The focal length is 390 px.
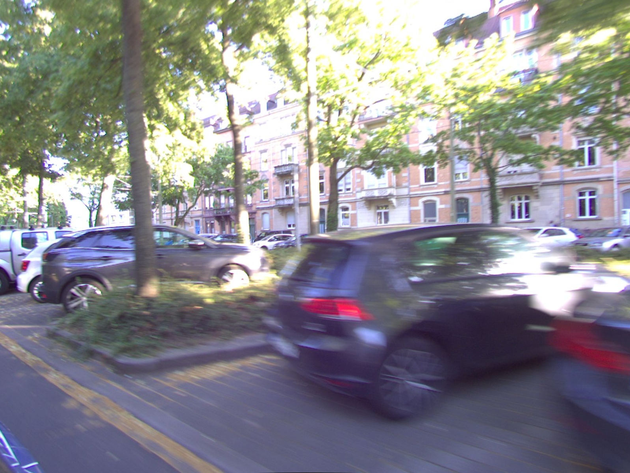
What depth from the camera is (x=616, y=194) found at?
28074mm

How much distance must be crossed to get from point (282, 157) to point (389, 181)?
15.6 m

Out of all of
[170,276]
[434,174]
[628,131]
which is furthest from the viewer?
[434,174]

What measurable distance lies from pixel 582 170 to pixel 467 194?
8.35m

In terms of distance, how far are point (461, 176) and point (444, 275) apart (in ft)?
113

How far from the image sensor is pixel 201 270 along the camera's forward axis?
763cm

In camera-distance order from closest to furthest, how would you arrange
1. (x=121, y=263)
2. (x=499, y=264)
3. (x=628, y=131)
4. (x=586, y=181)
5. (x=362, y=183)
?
(x=499, y=264) → (x=121, y=263) → (x=628, y=131) → (x=586, y=181) → (x=362, y=183)

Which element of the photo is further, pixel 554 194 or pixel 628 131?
pixel 554 194

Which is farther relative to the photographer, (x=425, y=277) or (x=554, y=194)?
(x=554, y=194)

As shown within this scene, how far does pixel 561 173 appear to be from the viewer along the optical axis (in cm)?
3003

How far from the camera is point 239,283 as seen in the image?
6966 millimetres

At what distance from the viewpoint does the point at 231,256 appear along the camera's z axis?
791cm

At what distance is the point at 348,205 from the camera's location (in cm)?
4207

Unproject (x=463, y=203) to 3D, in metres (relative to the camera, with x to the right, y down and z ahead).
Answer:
(14.60, -3.11, 38.83)

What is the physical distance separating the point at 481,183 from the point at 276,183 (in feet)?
79.1

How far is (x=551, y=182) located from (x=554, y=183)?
27cm

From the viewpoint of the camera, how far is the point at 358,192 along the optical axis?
41.1 m

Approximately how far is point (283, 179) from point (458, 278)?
149ft

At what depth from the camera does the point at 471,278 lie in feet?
10.4

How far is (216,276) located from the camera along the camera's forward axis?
7906 millimetres

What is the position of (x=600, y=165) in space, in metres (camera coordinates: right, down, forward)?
(20.55, -4.96, 28.55)

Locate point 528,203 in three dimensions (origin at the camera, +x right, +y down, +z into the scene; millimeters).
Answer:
(19691, -2987, 36490)

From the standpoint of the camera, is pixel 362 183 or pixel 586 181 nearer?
pixel 586 181
